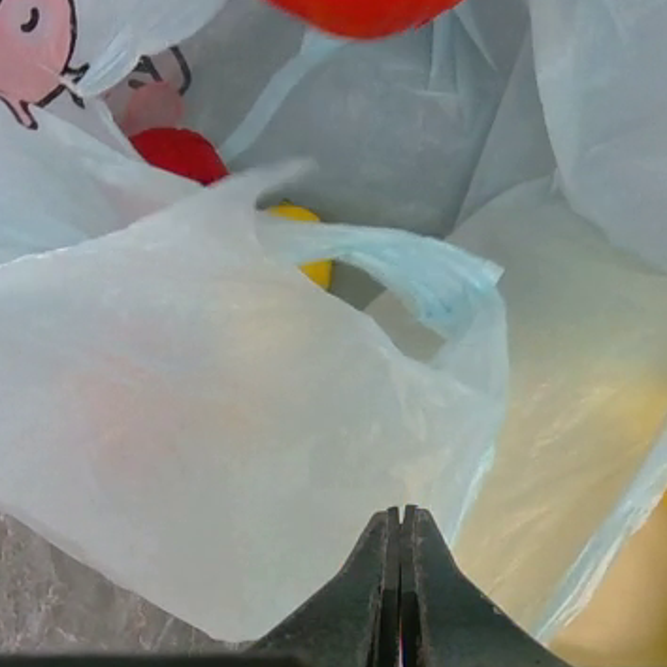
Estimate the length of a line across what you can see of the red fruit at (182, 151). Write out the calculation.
Actual span: about 4.2 cm
Opposite edges: (134, 133), (226, 168)
Apparent span = sqrt((226 - 134)^2 + (168 - 133)^2) = 98 px
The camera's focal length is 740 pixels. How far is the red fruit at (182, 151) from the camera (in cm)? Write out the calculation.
Depth = focal length * actual span / apparent span = 740 * 4.2 / 98 = 31.7 cm
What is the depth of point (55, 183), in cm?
22.4
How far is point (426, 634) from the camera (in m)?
0.085
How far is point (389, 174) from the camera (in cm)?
36.7
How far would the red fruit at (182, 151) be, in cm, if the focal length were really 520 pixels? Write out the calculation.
Depth = focal length * actual span / apparent span = 520 * 4.2 / 98 = 22.3 cm
